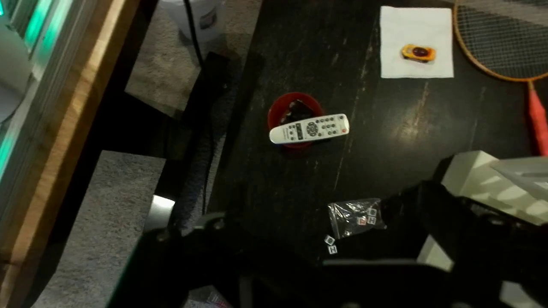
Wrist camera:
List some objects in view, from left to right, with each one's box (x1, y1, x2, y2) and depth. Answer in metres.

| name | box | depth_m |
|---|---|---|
| red bowl | [268, 92, 324, 148] | 0.659 |
| white remote control | [269, 114, 349, 144] | 0.628 |
| clear plastic bag | [328, 198, 386, 240] | 0.703 |
| white paper napkin | [380, 6, 454, 78] | 0.703 |
| yellow toy car | [401, 44, 436, 63] | 0.694 |
| orange badminton racket | [453, 0, 548, 156] | 0.709 |

